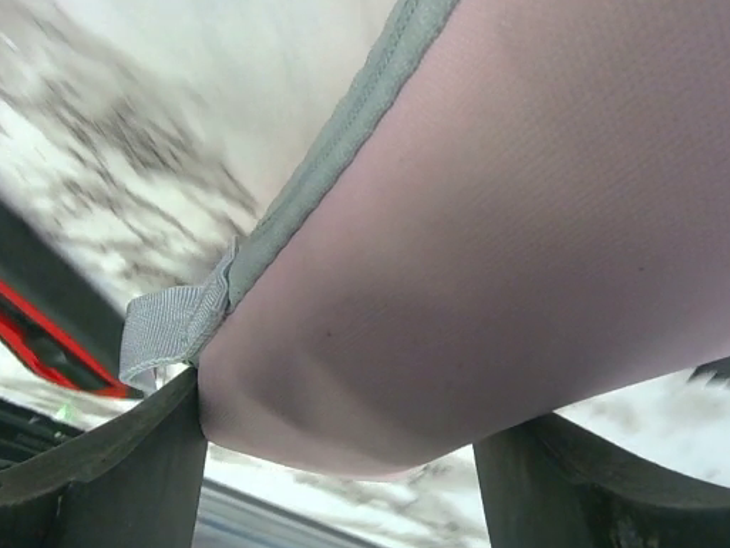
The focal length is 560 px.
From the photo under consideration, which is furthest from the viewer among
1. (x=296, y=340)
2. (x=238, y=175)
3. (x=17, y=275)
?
(x=17, y=275)

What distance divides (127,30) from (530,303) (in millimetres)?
93

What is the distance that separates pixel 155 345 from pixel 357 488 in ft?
0.651

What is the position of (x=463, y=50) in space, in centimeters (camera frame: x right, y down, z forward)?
(1.3, -3.0, 7.6)

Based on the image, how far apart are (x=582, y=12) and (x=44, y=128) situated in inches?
4.79

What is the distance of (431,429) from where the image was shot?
0.389ft

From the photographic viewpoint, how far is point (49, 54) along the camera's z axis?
0.118 meters

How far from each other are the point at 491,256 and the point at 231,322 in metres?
0.066

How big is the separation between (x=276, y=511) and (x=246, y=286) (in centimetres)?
28.5

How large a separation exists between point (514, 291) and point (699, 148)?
0.032 metres

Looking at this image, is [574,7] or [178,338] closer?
[574,7]

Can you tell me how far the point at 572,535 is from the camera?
0.231ft

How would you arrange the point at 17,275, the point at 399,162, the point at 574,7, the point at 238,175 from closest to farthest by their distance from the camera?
the point at 574,7
the point at 399,162
the point at 238,175
the point at 17,275

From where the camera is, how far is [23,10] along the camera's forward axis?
0.364ft

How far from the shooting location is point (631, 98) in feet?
0.222

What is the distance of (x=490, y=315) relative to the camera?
0.094 metres

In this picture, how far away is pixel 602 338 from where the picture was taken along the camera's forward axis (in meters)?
0.092

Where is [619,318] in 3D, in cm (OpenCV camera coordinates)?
(4.1, 0.7, 8.8)

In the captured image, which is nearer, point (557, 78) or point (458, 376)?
point (557, 78)

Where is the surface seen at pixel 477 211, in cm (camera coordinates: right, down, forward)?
(1.7, -0.9, 8.3)

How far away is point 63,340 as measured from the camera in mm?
178

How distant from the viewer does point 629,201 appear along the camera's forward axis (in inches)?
2.96

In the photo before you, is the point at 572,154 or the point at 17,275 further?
the point at 17,275
